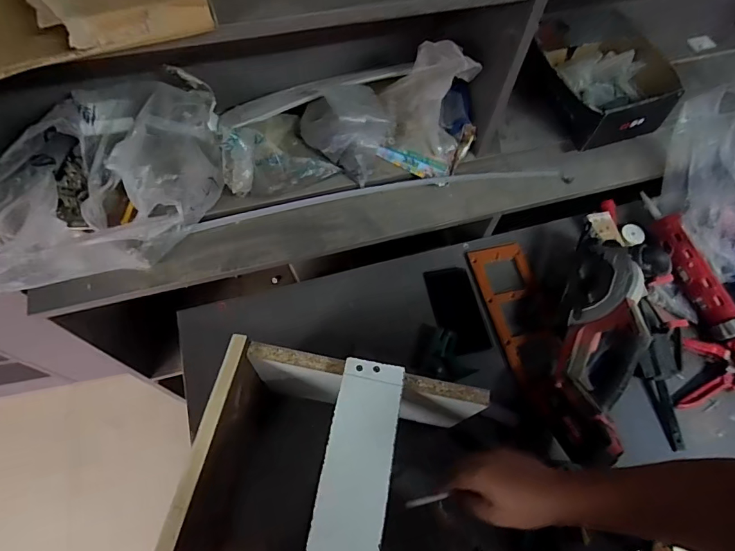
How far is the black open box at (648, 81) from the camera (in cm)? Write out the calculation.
Edges: (531, 83), (682, 84)
True size ≈ 29.9 cm
Apparent size = √((682 − 531)² + (84 − 83)²) = 151 px
Focal length ≈ 430 px
Distance from the camera = focal length × true size / apparent size = 430 × 29.9 / 151 = 85.1 cm
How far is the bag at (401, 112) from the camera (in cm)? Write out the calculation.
Edges: (311, 148), (481, 64)
True size ≈ 33.0 cm
Apparent size = √((481 − 311)² + (148 − 64)²) = 190 px
Distance from the camera = focal length × true size / apparent size = 430 × 33.0 / 190 = 74.7 cm
